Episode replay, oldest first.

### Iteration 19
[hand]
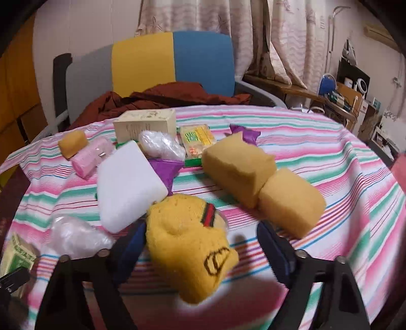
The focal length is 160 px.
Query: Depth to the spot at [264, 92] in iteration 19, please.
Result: I'd estimate 0.636 m.

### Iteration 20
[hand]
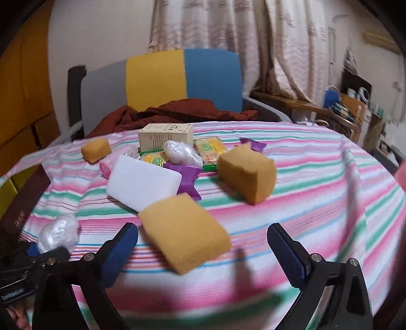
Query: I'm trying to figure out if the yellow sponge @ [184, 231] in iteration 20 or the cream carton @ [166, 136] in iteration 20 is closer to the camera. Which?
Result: The yellow sponge, I think.
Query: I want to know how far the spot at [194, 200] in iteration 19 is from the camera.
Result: The spot at [194, 200] in iteration 19 sits about 0.107 m away.
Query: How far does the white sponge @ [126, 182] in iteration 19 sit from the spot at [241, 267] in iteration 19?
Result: Around 0.120 m.
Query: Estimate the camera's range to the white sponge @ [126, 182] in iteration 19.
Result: It's roughly 0.122 m from the lens.
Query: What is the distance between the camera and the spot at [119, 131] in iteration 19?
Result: The depth is 0.224 m.
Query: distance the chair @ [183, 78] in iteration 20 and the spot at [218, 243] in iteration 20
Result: ~0.963 m
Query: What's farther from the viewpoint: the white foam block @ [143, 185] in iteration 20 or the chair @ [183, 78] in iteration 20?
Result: The chair lies farther out.
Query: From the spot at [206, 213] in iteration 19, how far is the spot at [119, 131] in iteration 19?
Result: ~0.210 m
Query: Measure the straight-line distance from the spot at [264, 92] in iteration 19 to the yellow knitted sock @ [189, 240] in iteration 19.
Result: Straight line: 0.777 m.
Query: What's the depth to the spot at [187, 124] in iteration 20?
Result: Roughly 0.291 m.
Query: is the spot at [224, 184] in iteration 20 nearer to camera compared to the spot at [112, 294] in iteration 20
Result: no
